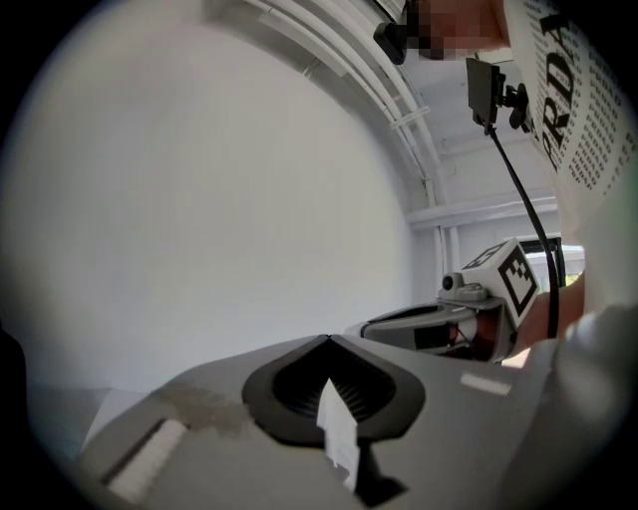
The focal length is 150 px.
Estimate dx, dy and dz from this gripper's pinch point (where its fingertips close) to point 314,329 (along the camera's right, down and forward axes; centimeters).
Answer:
(-3.2, 26.1, 48.6)

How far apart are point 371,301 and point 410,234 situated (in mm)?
1085

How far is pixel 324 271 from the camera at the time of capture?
652 millimetres

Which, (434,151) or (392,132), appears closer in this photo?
(434,151)

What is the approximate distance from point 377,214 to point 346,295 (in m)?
0.637

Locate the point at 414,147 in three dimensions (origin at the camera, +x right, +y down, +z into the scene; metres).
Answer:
(0.962, -1.100, 1.198)

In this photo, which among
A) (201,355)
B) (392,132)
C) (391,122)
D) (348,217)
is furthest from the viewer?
(392,132)

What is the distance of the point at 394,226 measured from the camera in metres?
1.220

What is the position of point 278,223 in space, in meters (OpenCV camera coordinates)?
(-0.150, -0.113, 0.525)

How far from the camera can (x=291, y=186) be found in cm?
57.0

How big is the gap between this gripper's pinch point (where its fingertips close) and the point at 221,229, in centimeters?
44.0

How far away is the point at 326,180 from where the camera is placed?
704 mm

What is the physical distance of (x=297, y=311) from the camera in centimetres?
55.3

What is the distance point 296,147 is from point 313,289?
63.6 centimetres

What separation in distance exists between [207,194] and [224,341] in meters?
0.448

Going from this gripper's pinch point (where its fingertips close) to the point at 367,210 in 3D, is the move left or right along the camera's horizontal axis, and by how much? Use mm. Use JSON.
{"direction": "right", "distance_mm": 299}

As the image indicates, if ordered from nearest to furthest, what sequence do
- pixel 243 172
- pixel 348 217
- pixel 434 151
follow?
pixel 243 172 < pixel 348 217 < pixel 434 151

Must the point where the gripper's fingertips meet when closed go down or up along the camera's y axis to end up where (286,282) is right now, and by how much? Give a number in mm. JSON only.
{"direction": "down", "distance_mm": 46}

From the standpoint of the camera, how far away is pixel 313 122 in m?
0.684

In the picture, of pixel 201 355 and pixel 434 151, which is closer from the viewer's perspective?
pixel 201 355

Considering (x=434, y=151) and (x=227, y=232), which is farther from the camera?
(x=434, y=151)

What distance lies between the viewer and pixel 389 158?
1380mm

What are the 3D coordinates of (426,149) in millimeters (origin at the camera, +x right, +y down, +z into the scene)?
(1122, -1117, 1203)

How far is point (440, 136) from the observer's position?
1.323 m

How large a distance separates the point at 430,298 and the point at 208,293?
1916 mm

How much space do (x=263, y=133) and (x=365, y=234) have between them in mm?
741

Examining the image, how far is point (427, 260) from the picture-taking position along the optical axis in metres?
1.529
